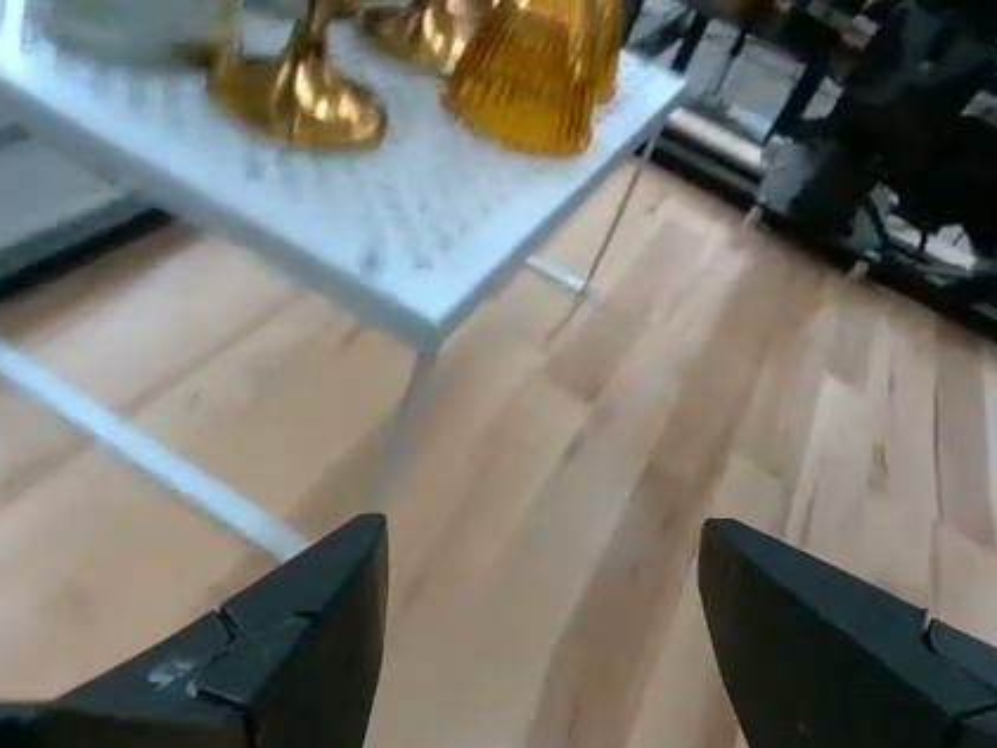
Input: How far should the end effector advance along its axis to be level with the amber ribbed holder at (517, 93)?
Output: 9.7 in
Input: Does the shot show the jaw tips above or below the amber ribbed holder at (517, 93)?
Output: Below
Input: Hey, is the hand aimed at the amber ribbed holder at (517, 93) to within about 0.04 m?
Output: No
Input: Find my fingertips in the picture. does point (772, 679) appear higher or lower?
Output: Lower
